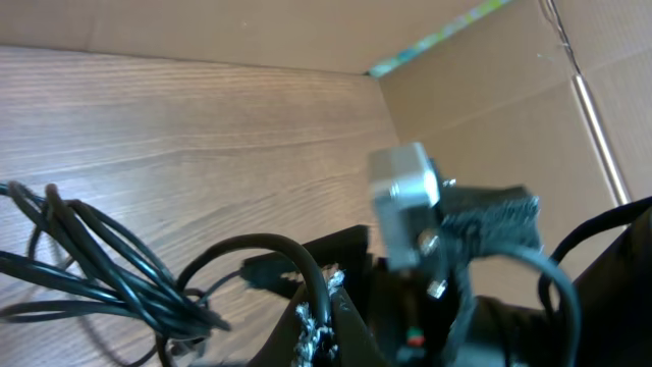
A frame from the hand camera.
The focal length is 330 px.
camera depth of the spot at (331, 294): 0.084m
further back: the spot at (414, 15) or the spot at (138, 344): The spot at (414, 15)
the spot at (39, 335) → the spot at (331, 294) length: 0.422m
